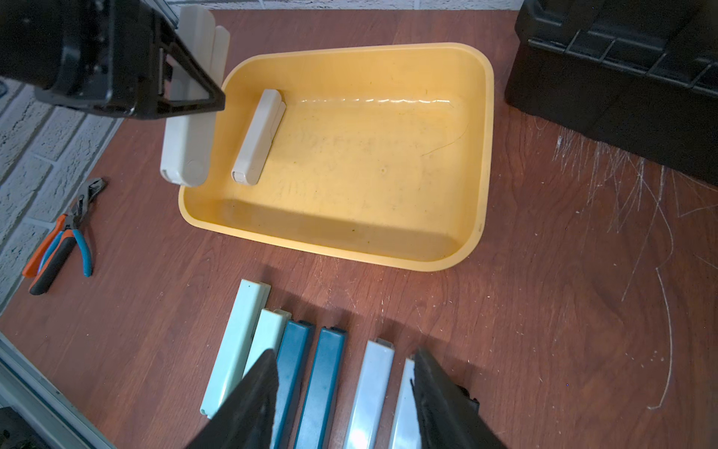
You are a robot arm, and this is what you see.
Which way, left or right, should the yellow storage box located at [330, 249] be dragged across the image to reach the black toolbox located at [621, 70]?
Right.
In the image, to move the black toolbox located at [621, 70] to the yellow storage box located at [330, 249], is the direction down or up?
Down.
